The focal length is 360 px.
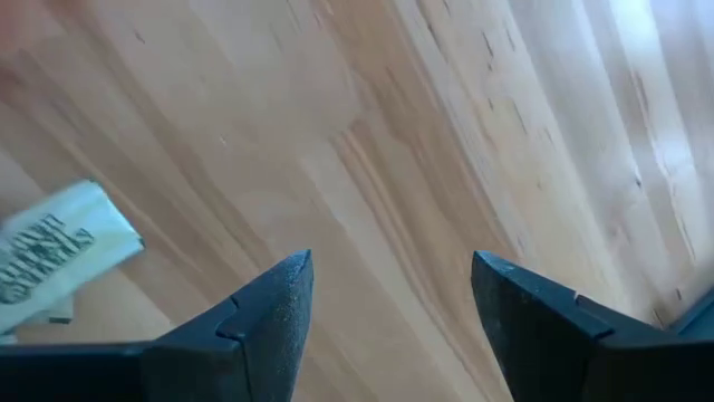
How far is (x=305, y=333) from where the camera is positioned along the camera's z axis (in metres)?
0.096

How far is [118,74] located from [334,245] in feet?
0.375

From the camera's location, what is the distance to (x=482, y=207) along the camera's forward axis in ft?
0.660

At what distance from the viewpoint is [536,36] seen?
19.2 cm

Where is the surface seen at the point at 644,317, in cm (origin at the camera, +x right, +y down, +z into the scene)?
(20.5, 8.4, 26.0)

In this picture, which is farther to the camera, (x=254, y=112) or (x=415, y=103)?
(x=415, y=103)

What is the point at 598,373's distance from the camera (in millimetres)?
58

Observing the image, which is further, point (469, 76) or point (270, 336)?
point (469, 76)

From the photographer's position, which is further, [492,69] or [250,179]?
[492,69]

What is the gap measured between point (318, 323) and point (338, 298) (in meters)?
0.016

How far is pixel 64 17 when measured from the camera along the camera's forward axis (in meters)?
0.131

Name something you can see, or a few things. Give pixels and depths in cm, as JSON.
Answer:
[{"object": "sachet", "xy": [61, 257], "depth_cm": 13.6}]

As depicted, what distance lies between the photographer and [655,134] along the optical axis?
23.1 cm

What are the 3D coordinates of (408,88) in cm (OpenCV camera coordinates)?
(2.3, -5.5, 17.6)

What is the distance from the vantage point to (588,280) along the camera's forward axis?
236mm

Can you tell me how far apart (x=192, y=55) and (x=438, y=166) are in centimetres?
12.4

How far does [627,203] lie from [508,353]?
8.11 inches

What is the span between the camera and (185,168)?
0.499 feet
